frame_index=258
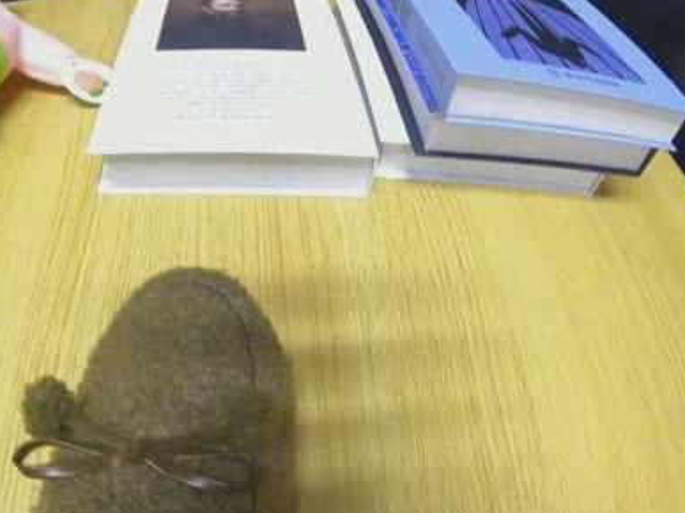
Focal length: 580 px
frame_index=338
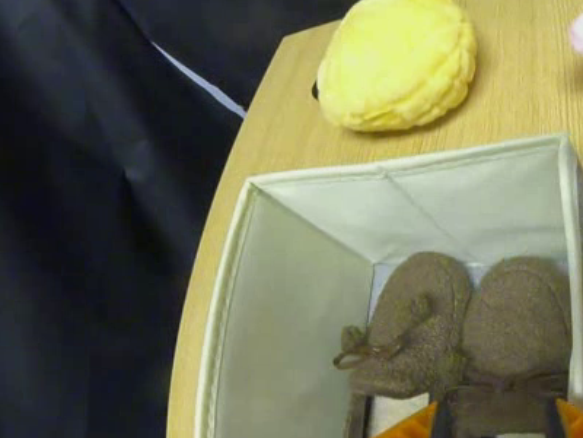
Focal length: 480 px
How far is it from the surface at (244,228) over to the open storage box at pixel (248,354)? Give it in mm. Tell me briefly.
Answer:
Just about 79mm.
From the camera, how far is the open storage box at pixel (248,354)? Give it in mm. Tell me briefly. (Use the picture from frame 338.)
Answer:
Estimated at 260mm.
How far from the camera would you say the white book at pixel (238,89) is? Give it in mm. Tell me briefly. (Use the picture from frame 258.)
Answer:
About 353mm from the camera.
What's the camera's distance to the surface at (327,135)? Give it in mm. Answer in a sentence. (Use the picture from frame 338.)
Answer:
That's 509mm.
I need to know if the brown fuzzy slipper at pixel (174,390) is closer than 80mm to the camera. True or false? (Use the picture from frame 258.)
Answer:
false
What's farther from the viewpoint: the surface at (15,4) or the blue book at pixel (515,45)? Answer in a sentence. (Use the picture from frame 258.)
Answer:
My answer is the surface at (15,4).
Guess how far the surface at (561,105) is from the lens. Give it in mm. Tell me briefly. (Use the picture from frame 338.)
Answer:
Somewhere near 356mm.
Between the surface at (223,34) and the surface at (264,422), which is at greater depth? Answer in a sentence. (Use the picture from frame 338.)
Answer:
The surface at (223,34), it's more distant.
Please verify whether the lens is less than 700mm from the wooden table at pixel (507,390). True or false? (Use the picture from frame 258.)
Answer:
true
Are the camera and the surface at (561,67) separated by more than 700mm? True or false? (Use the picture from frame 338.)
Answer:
false
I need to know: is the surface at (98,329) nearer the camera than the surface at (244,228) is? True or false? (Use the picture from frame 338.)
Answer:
false
